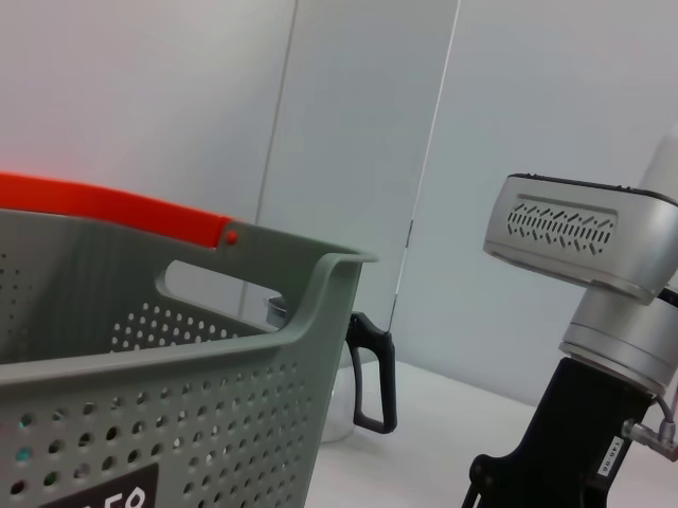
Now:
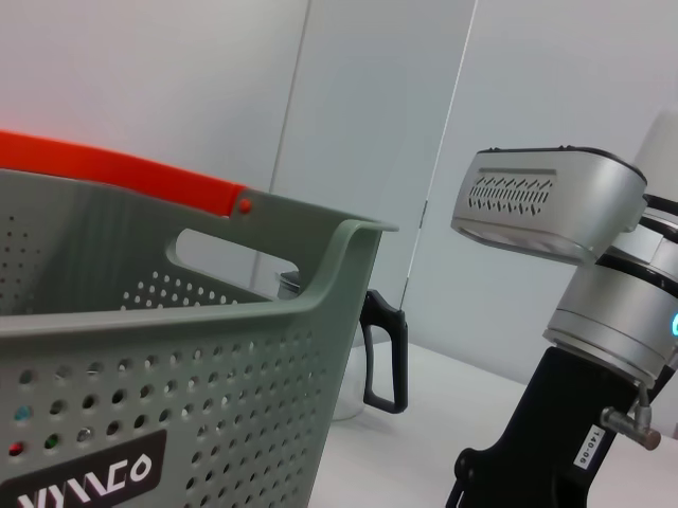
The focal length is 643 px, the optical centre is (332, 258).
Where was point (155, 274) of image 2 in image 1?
[145, 306]
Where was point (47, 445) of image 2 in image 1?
[46, 482]
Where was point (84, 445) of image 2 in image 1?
[80, 480]
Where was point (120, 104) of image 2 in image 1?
[108, 141]
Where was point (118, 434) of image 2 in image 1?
[112, 469]
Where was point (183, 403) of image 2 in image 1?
[174, 437]
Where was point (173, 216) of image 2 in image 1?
[162, 249]
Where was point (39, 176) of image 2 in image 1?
[31, 214]
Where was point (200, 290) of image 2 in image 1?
[190, 320]
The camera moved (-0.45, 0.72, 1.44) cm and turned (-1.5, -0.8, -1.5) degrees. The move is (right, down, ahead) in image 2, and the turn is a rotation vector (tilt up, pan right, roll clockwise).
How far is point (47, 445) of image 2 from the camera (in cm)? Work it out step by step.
In image 1: (46, 482)
Lens distortion: small
Without the rotation = (46, 482) rotated by (1.5, 0.8, 1.5) degrees = (54, 455)
Shift in y = 455 − 445 = 10 px
Pixels from centre = 455 − 258 = 197 px
Depth = (focal length × move down − pixels from centre × move ahead) / shift = (643 × 0.72 − 197 × 1.44) / 10 = (462.96 − 283.68) / 10 = 179.28 / 10 = 17.9 cm
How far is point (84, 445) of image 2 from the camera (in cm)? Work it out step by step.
In image 1: (80, 480)
Lens distortion: small
Without the rotation = (80, 480) rotated by (1.5, 0.8, 1.5) degrees = (87, 454)
Shift in y = 454 − 445 = 9 px, too small to triangulate
Depth ≈ 19.3 cm
